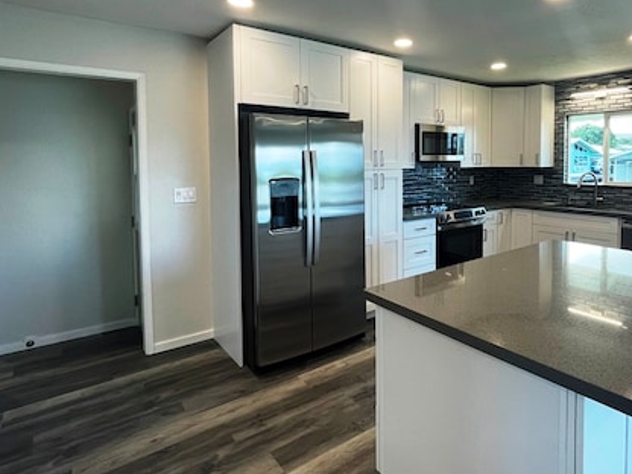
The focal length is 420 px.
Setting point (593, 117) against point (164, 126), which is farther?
point (593, 117)

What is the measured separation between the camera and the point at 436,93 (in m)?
4.30

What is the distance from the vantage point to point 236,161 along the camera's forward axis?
294 centimetres

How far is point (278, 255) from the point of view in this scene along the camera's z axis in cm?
299

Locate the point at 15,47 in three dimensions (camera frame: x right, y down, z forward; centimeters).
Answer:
(-185, -121, 280)

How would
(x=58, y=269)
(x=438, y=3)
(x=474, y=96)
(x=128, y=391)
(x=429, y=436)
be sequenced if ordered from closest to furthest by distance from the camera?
(x=429, y=436) → (x=438, y=3) → (x=128, y=391) → (x=58, y=269) → (x=474, y=96)

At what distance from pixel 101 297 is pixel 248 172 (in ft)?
6.73

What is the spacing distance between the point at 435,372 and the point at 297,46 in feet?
8.20

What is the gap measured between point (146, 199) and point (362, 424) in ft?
7.17

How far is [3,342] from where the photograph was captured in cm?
376

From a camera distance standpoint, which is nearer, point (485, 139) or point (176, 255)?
point (176, 255)

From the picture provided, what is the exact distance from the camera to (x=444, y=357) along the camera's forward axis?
4.79 feet

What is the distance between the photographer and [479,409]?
1.34m

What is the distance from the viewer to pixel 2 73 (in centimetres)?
349

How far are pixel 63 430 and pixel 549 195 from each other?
16.6ft

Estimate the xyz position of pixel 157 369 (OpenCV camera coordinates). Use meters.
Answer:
(-1.08, 0.90, 3.28)

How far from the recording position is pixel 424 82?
4.19 meters

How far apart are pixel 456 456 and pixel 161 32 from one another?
3271mm

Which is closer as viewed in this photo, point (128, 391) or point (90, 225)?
point (128, 391)

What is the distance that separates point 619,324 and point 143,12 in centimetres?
311

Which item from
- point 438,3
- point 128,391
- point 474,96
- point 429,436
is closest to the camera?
point 429,436

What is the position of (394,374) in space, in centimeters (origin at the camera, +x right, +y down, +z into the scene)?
(33, 55, 174)

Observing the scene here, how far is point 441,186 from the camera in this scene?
4.90 meters
